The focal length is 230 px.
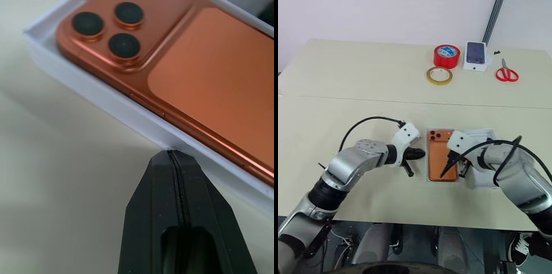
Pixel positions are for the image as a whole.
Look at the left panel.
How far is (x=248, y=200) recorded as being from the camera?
3.63 inches

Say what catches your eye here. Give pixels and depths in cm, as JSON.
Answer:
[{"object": "white box", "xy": [137, 117], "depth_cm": 9.3}]

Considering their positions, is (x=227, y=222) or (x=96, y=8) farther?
(x=96, y=8)

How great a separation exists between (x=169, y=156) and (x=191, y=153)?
0.01 m

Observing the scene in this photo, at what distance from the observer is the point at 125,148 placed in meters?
0.10

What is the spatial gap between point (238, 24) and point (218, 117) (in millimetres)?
59

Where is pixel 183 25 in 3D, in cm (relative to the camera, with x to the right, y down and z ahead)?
(2.1, -5.2, 10.3)

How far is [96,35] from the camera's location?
9.0 centimetres

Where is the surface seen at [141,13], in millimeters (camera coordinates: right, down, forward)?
(2, -55, 98)

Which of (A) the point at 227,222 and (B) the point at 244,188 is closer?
(A) the point at 227,222

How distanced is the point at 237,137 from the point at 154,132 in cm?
3.3

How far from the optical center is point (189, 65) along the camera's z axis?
0.09 metres

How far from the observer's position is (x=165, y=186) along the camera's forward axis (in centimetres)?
6.5

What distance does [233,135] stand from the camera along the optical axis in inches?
3.36

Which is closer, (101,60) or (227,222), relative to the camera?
(227,222)

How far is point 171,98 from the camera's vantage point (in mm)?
88

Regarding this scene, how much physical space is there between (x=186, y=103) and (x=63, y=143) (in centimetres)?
5.6

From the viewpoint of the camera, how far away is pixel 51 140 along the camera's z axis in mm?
103
